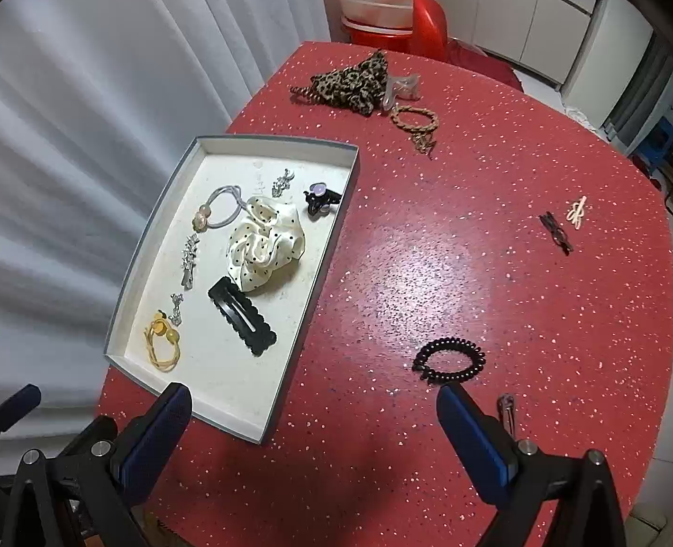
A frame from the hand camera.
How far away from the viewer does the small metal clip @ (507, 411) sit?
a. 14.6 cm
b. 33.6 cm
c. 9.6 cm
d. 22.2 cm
d. 22.2 cm
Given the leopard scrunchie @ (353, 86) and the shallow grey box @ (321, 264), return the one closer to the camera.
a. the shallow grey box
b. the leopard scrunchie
a. the shallow grey box
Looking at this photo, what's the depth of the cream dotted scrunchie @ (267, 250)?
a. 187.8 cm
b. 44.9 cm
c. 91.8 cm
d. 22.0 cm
d. 22.0 cm
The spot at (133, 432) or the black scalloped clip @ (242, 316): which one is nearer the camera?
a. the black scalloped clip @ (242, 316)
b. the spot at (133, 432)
b. the spot at (133, 432)
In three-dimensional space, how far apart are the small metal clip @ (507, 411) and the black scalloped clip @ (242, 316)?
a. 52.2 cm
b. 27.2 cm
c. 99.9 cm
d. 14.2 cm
b. 27.2 cm
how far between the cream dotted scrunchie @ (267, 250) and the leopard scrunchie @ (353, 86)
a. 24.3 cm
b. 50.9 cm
a. 24.3 cm
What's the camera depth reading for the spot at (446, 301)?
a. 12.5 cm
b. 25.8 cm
b. 25.8 cm
